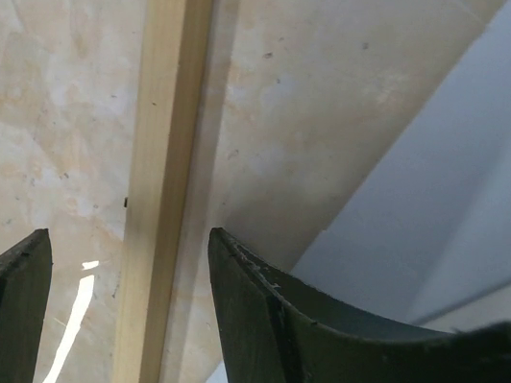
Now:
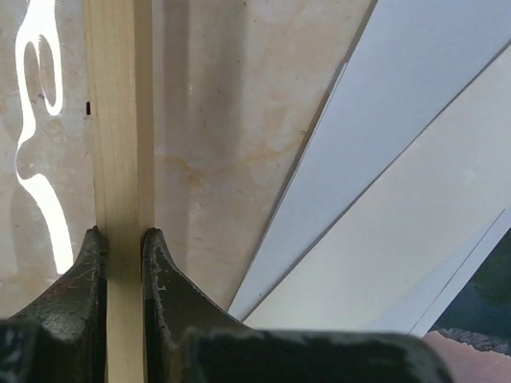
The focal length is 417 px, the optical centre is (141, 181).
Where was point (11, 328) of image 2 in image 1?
on the gripper
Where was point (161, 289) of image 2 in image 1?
on the gripper
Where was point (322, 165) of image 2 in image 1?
hidden
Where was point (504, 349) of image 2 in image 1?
out of view
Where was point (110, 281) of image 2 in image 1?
on the gripper
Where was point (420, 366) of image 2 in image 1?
on the gripper
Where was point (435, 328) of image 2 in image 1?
out of view
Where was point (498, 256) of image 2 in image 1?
out of view
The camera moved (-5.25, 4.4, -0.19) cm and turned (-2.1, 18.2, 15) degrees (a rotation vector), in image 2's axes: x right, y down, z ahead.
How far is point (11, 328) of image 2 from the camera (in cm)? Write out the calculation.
Match in image 1: it moves with the camera, so can't triangulate
Estimated depth ≈ 3.3 cm
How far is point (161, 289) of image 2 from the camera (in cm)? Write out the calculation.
Match in image 1: it moves with the camera, so can't triangulate
Estimated depth ≈ 9.1 cm
